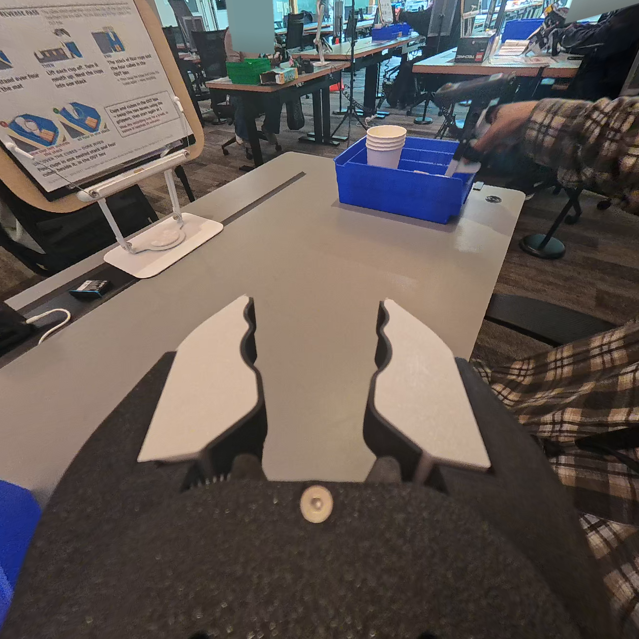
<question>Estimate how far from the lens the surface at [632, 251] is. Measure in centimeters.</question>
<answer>It's about 162.9 cm away.</answer>
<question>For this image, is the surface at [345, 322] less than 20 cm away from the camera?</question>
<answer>no</answer>
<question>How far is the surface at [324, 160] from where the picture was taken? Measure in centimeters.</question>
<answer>The depth is 88.3 cm.</answer>
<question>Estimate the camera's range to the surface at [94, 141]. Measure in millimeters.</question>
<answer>Roughly 416 mm from the viewpoint.</answer>
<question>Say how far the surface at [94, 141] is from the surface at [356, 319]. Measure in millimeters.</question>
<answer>My estimate is 492 mm.</answer>
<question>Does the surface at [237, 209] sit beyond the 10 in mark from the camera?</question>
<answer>yes</answer>
